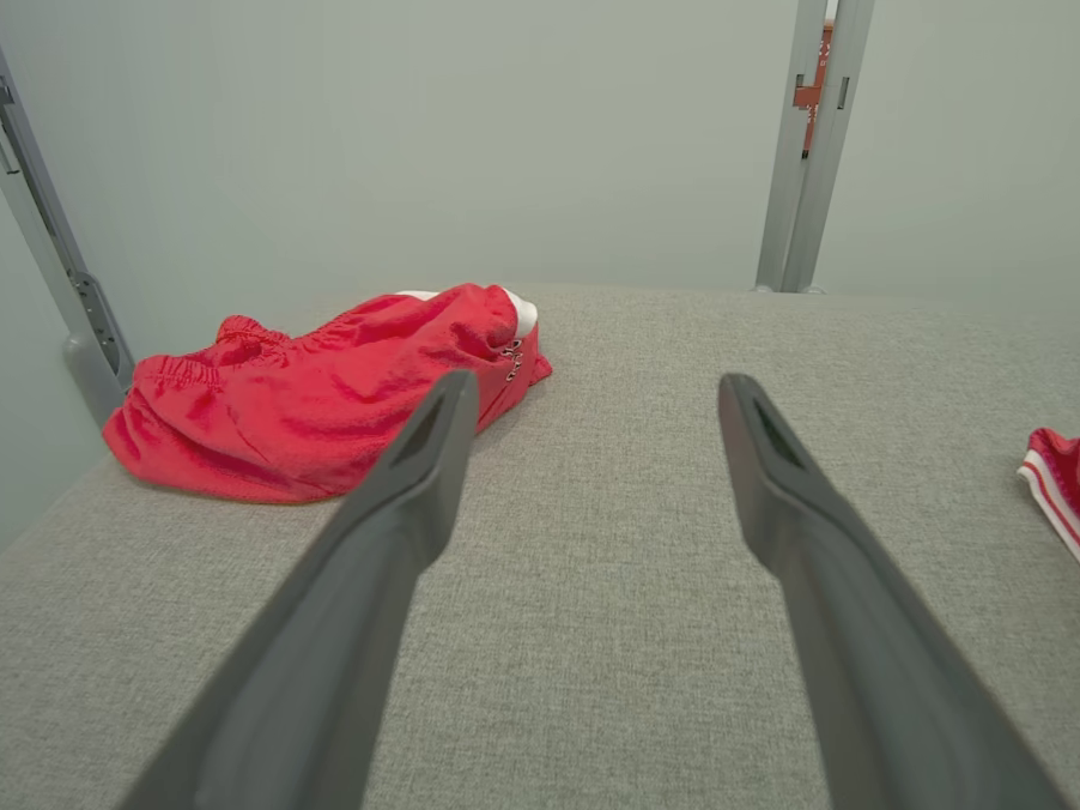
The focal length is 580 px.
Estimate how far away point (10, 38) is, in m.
0.691
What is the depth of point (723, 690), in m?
0.197
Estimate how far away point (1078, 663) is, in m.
0.199
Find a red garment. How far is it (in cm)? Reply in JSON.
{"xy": [262, 418], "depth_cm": 27.5}
